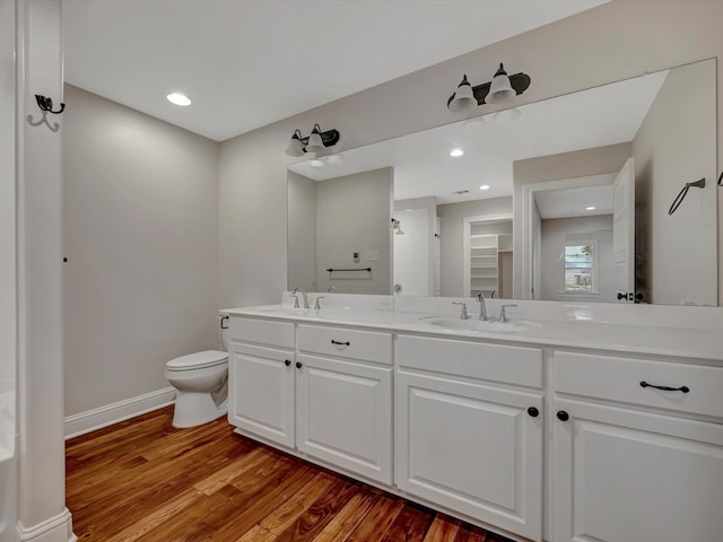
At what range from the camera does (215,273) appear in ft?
10.2

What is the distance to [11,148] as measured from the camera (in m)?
1.33

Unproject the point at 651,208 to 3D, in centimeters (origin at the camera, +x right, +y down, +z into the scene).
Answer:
(129, -28, 147)

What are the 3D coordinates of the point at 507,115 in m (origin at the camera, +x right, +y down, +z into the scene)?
(0.79, -0.83, 1.78)

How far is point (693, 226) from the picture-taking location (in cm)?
138

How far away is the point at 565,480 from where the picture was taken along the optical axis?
1.18m

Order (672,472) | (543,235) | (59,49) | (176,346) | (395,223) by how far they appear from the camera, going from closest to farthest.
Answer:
(672,472)
(59,49)
(543,235)
(395,223)
(176,346)

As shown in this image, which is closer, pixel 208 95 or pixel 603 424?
pixel 603 424

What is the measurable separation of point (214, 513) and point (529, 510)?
1339mm

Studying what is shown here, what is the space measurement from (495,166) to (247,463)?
2.20 m

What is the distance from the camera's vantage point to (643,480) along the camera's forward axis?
42.3 inches

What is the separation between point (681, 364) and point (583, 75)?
4.44 feet

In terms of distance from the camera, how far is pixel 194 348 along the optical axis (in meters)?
2.91

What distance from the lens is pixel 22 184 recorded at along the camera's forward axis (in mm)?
1239

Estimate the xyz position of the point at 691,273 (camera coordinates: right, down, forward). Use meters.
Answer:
(1.37, 0.01, 1.38)

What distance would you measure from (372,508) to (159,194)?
2.65m

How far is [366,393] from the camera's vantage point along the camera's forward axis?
1620 mm

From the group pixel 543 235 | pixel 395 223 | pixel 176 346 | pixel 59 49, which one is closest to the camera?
pixel 59 49

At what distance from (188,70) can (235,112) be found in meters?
0.52

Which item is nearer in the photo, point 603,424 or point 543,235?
point 603,424

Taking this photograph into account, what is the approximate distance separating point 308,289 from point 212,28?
168 cm

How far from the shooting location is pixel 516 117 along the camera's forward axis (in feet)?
5.78

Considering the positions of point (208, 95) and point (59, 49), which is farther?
point (208, 95)
